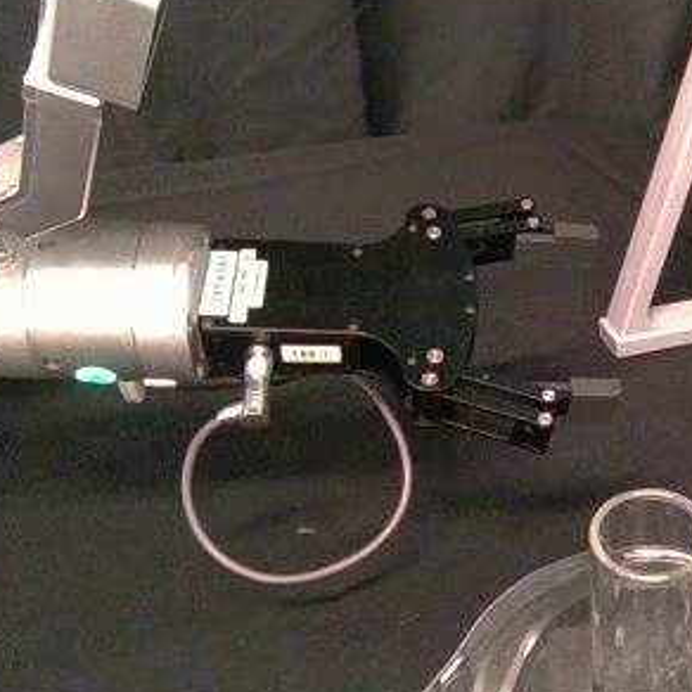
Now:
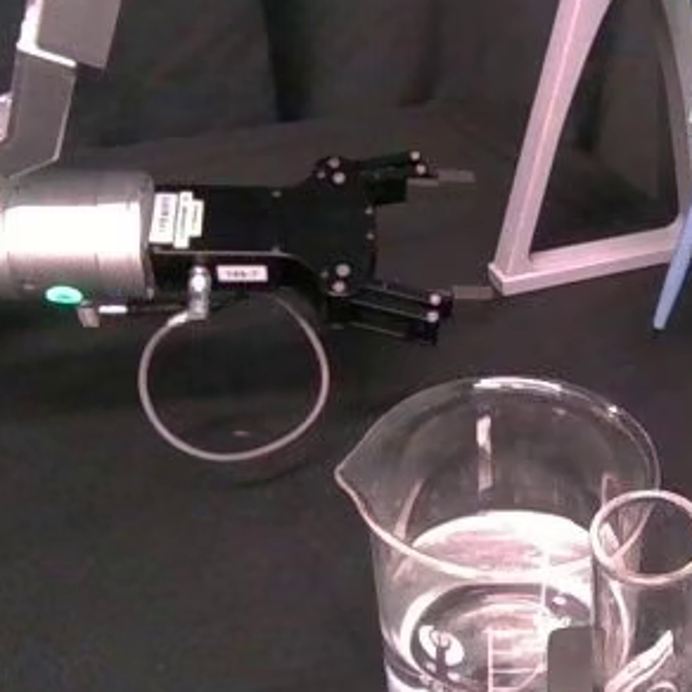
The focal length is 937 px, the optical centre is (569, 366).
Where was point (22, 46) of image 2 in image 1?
[31, 79]
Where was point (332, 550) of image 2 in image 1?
out of view
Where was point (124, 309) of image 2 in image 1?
[172, 382]
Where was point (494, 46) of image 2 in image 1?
[605, 57]
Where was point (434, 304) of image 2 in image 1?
[548, 401]
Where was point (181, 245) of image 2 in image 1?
[238, 318]
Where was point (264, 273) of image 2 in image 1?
[338, 354]
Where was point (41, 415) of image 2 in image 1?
[78, 495]
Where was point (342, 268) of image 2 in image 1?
[434, 354]
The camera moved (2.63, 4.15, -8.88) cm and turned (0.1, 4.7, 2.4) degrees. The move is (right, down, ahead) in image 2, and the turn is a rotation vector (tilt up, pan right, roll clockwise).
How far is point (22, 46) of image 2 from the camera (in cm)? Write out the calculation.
Same point in image 1: (31, 79)
Lens distortion: small
With the camera's turn undone = (31, 79) rotated by (-0.1, -4.7, -2.4) degrees = (-89, 91)
Disparity in x = -89 − 22 = -111 px
Pixels from centre = -89 − 569 = -658 px
Depth = (focal length × move right − pixels from centre × move ahead) / disparity = (937 × 2.63 − (-658) × (-8.88)) / (-111) = (2464.31 − 5843.04) / (-111) = -3378.73 / (-111) = 30.4 cm
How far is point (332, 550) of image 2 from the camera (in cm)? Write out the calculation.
Same point in image 1: out of view, so can't triangulate
Depth ≈ 41.4 cm
